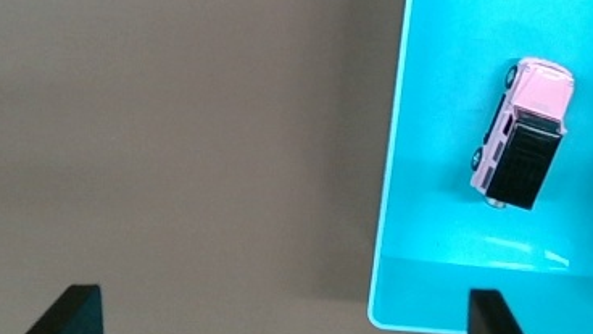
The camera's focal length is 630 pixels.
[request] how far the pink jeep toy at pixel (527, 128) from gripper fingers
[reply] Something like 38.6 cm.
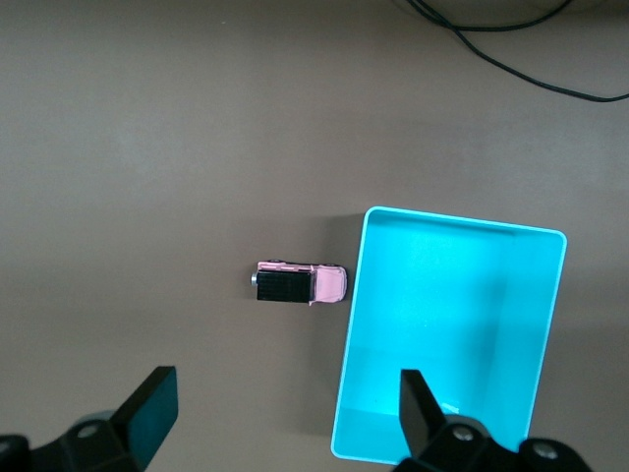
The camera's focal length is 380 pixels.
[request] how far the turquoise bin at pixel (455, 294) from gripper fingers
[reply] Something like 44.5 cm.
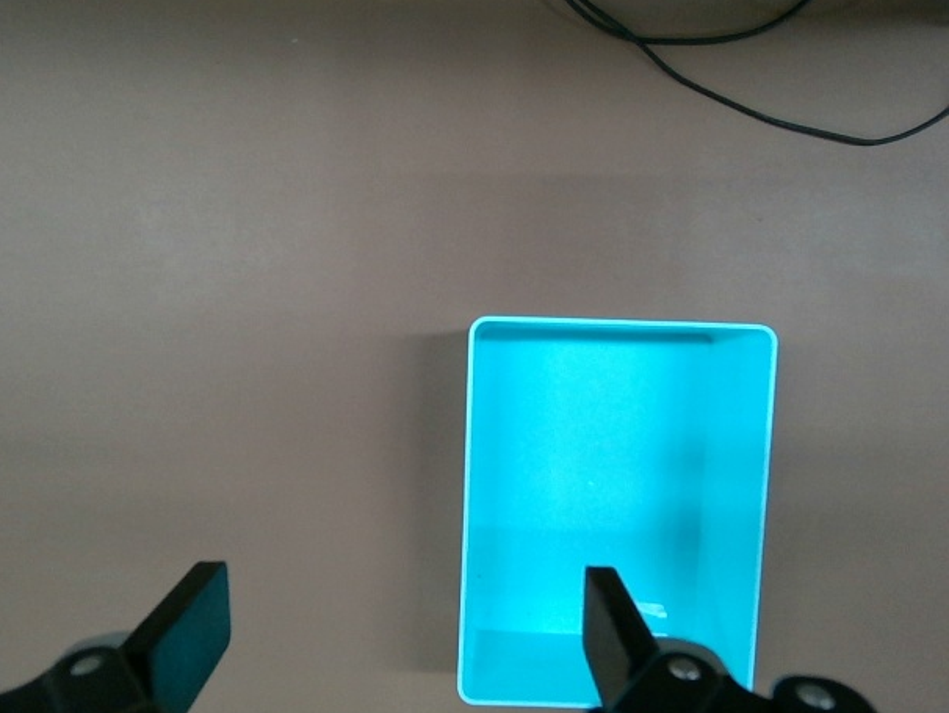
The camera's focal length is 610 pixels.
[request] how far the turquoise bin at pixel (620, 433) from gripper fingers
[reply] Something like 44.9 cm.
